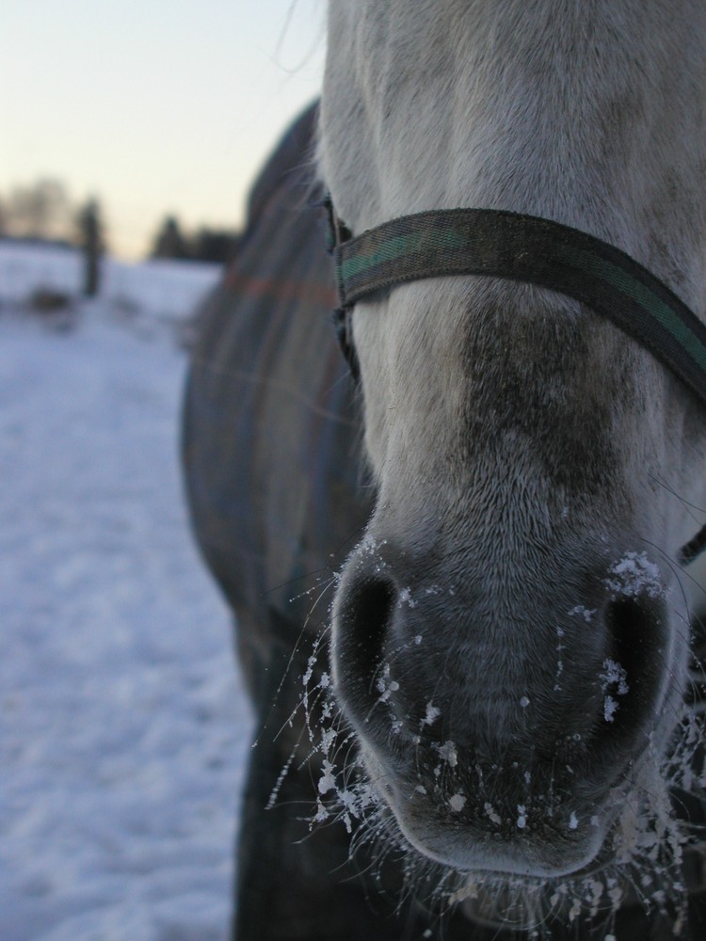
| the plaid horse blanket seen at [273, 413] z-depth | 1.92m |
